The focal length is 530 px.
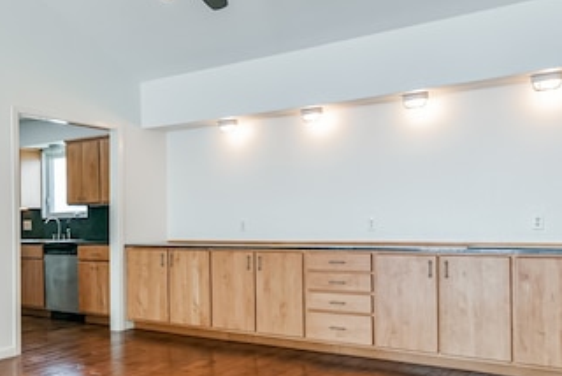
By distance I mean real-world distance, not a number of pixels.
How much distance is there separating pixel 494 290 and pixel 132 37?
3.84 meters

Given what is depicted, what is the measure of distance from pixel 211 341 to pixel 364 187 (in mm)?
2036

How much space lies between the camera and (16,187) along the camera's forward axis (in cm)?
443

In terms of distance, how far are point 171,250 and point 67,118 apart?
1.55 m

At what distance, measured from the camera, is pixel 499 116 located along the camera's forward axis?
167 inches

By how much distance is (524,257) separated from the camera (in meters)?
3.54

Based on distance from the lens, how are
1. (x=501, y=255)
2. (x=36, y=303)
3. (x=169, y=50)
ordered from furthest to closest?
(x=36, y=303), (x=169, y=50), (x=501, y=255)

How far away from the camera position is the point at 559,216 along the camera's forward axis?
398cm

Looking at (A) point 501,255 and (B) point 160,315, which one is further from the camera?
(B) point 160,315

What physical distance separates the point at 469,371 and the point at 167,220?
3.61m

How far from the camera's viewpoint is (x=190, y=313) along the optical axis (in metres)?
4.99

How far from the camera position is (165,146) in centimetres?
607

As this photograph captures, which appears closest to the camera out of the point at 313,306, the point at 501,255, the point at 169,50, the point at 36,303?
the point at 501,255

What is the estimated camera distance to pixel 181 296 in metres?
5.05

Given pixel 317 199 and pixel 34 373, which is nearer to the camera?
pixel 34 373

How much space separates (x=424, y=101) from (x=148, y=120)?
9.54ft

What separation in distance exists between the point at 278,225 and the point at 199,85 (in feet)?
5.35

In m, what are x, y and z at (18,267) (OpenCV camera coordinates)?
(-2.21, 0.68, 4.41)

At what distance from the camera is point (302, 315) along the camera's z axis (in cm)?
441

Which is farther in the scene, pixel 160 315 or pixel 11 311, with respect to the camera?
pixel 160 315

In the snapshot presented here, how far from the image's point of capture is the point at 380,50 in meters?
4.42

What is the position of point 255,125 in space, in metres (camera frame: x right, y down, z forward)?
(-0.27, -0.63, 5.50)

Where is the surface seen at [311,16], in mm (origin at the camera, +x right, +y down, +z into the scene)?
(243, -1366, 4359)
